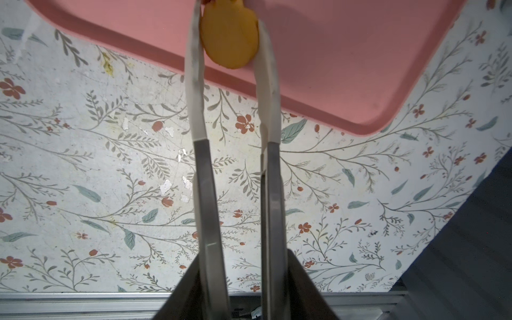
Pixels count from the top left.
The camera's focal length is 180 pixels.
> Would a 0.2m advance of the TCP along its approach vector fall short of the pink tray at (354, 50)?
no
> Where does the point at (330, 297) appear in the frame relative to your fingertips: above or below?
below
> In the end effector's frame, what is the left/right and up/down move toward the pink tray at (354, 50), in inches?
right by 3.7in, then up by 3.8in
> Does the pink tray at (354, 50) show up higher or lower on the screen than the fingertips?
higher
